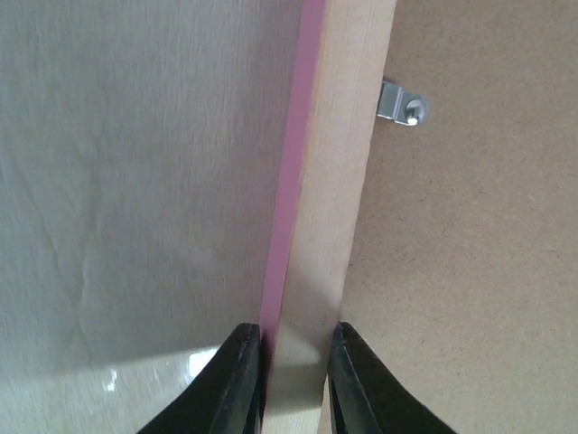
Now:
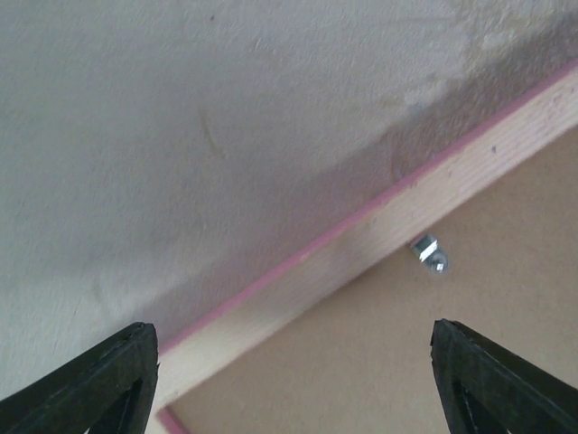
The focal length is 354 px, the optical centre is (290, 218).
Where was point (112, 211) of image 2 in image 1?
out of view
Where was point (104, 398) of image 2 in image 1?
on the gripper
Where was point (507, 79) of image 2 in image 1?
out of view
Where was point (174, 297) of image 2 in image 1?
[124, 93]
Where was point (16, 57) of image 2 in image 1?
out of view
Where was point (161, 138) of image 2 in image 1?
out of view
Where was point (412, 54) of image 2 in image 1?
out of view
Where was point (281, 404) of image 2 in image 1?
[276, 279]
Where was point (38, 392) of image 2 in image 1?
on the gripper
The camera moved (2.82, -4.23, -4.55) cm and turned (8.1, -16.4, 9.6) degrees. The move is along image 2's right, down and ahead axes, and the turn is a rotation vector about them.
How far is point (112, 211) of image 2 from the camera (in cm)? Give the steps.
Match in image 1: out of view, so can't triangulate
Depth by eye ≈ 13.5 cm
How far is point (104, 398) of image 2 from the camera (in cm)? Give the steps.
Match in image 1: it moves with the camera, so can't triangulate
Depth by eye ≈ 7.0 cm
